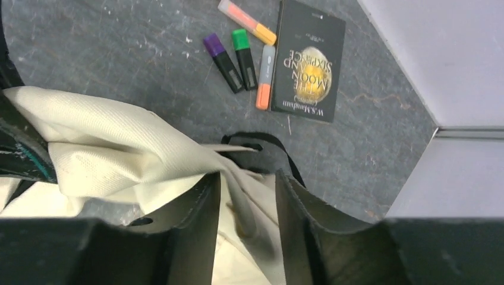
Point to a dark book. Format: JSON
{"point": [309, 59]}
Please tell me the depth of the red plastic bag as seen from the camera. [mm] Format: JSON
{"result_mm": null}
